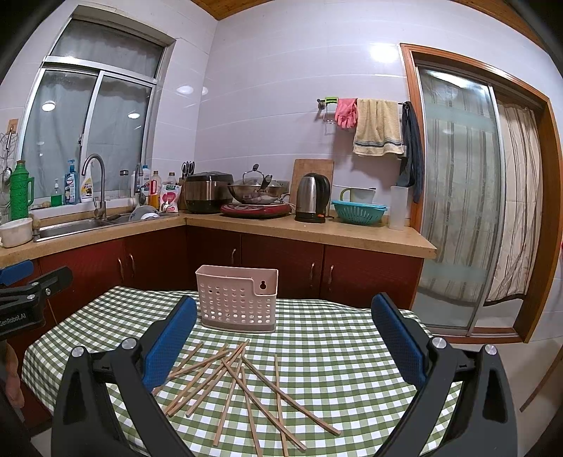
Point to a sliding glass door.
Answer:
[457, 197]

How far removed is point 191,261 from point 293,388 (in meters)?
0.940

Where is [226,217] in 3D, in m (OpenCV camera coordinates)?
(-0.280, -0.096, 1.037)

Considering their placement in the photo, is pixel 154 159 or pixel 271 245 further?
pixel 154 159

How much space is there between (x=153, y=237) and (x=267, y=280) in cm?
67.7

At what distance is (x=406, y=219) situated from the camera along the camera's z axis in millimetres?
1101

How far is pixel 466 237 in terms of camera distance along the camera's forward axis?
3.821 feet

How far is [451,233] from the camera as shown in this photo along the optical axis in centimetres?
121.6

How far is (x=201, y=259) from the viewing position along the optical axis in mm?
1055

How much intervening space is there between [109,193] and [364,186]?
67.29 inches

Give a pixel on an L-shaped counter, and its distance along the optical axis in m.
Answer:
(317, 232), 0.783 m

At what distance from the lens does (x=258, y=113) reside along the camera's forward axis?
139.3cm

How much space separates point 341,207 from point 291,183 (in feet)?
1.479

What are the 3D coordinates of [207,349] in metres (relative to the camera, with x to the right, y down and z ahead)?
(-0.165, 0.244, 0.402)

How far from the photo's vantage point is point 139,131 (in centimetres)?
131.1

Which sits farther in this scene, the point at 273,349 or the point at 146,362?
the point at 273,349

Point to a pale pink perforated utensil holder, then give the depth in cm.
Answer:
(238, 299), 46.1 cm

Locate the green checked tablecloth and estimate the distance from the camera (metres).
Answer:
(334, 352), 0.420 metres

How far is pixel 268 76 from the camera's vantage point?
1.302 metres

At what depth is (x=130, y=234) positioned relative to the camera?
0.742m

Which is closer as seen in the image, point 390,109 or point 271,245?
point 271,245
